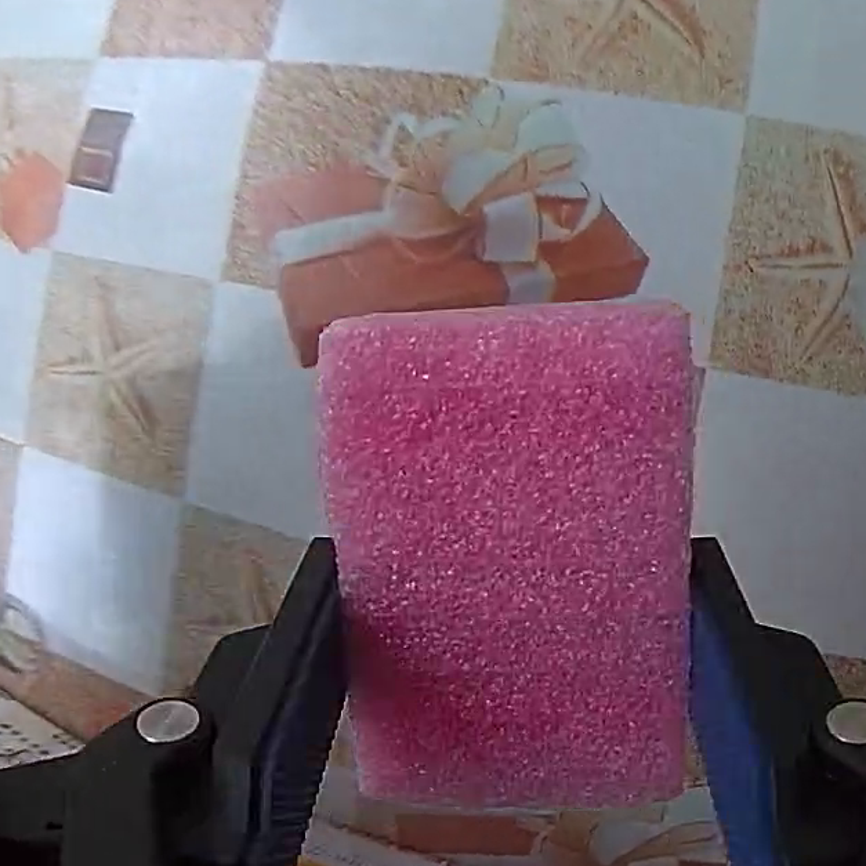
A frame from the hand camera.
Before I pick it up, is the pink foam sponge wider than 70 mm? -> nope
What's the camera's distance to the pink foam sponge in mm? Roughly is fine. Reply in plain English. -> The camera sees the pink foam sponge at a depth of 101 mm.
